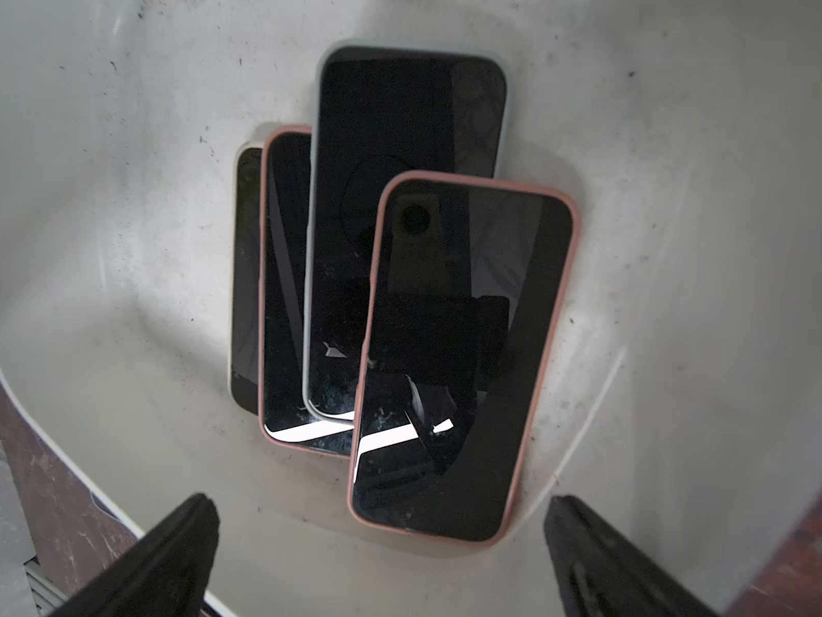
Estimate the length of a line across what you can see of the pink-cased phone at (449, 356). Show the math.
Physical span ≈ 7.2 cm
Endpoints: (363, 344), (543, 370)
Span in pixels = √((543 − 363)² + (370 − 344)²) = 182 px
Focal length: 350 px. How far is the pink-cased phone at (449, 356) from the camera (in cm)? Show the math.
Distance from the camera = focal length × physical span ÷ span in pixels = 350 × 7.2 ÷ 182 = 13.8 cm
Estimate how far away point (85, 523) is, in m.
0.420
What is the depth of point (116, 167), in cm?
24.7
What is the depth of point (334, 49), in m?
0.129
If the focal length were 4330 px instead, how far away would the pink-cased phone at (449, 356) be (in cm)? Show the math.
Distance from the camera = focal length × physical span ÷ span in pixels = 4330 × 7.2 ÷ 182 = 171.3 cm
